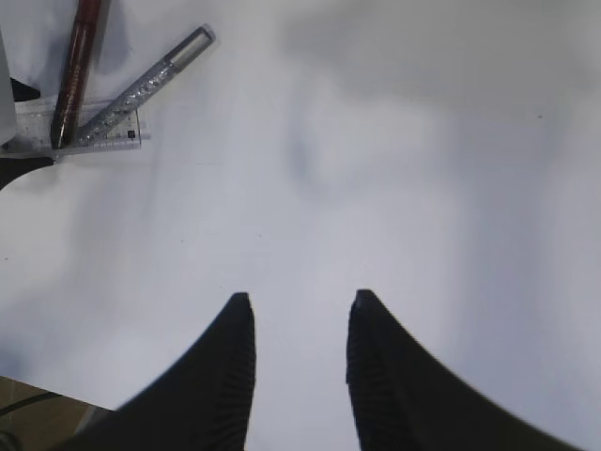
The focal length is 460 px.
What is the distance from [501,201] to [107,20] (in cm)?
29.4

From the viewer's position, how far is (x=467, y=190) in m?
0.296

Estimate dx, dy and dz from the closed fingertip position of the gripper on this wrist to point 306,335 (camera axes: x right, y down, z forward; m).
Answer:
(0.004, 0.066, 0.208)

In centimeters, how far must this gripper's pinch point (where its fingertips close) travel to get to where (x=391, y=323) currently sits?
3.0

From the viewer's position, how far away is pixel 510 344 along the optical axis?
0.304m

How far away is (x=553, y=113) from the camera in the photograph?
0.281 meters

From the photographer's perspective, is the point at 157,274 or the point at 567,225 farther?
the point at 157,274

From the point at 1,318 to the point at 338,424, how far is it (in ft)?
0.926

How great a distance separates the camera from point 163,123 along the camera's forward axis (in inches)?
12.92

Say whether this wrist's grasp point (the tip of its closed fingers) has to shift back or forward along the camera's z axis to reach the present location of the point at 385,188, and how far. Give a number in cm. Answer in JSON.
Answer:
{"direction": "forward", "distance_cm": 18.4}

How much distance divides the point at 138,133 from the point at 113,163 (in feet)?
0.099

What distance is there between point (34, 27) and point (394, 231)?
11.71 inches

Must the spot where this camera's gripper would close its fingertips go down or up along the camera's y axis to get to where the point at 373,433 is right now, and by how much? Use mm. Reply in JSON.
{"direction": "down", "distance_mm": 19}

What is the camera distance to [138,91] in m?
0.317

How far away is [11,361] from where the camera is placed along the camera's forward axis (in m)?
0.382

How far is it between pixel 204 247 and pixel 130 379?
125 mm

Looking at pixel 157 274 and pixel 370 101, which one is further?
pixel 157 274

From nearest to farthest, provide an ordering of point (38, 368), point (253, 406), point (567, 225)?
1. point (567, 225)
2. point (253, 406)
3. point (38, 368)

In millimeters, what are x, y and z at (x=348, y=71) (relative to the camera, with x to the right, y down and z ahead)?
(30, -89, 300)

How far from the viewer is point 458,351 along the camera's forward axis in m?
0.310

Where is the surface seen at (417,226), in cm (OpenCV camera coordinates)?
(7.6, 1.2, 30.5)

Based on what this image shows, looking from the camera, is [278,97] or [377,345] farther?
[278,97]

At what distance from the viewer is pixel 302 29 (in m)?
0.302

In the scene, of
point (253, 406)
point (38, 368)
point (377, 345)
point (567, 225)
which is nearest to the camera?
point (377, 345)

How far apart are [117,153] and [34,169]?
60 mm

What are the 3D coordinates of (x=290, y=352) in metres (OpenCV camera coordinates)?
(-0.009, 0.104, 0.333)

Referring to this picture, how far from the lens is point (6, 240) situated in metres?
0.367
